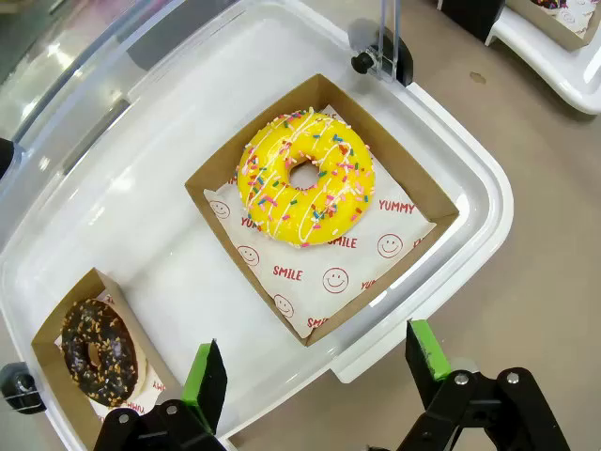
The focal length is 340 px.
Q: How far do you reckon the surface at x=433, y=143 is from the yellow donut at x=331, y=201 in cm? Number only.
A: 9.1
Q: What depth does the camera see the surface at x=458, y=298 at in cm? Number only.
A: 22.6
Q: nearer the camera? the yellow donut at x=331, y=201 or the surface at x=95, y=150
A: yellow donut at x=331, y=201
